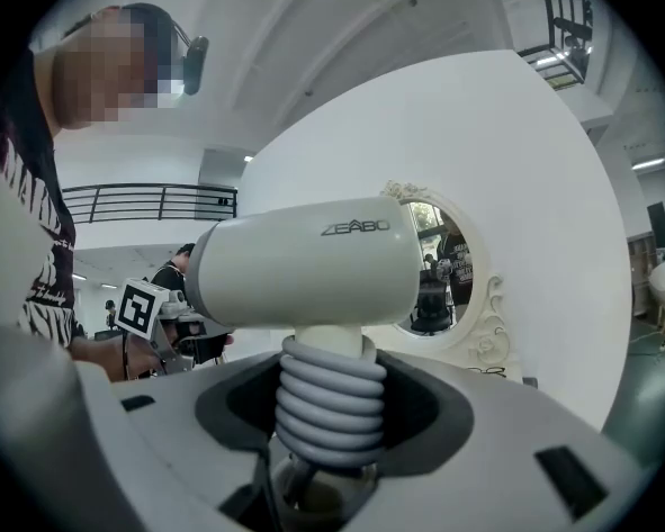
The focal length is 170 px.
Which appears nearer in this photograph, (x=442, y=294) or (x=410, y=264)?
(x=410, y=264)

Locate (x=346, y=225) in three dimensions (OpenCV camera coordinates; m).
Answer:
(0.006, -0.017, 0.072)

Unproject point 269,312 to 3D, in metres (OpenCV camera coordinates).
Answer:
(-0.029, 0.021, 0.075)

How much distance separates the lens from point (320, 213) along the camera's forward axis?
0.08 meters

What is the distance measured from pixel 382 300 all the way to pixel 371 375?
0.111ft

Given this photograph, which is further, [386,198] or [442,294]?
[442,294]

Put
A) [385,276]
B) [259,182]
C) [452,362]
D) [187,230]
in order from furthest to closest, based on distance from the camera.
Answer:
[187,230]
[259,182]
[452,362]
[385,276]

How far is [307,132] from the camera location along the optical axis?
3.883 ft

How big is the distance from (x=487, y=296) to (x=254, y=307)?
646 mm

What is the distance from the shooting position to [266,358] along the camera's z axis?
0.08 meters

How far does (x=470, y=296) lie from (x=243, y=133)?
18.447ft

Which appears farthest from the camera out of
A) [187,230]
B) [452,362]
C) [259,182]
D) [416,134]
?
[187,230]

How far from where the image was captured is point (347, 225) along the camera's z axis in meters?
0.07

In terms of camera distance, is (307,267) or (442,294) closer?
(307,267)

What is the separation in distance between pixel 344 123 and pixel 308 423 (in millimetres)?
1262

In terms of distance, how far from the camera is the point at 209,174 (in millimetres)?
3546

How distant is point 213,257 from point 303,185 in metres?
1.28

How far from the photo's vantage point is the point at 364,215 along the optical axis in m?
0.07

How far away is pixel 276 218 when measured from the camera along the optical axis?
0.261 feet

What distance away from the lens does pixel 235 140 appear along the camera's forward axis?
11.676 feet

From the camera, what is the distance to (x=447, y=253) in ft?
1.79

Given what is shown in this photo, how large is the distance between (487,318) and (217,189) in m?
4.59

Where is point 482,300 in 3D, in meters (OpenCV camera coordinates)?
(0.486, 0.111, 0.440)
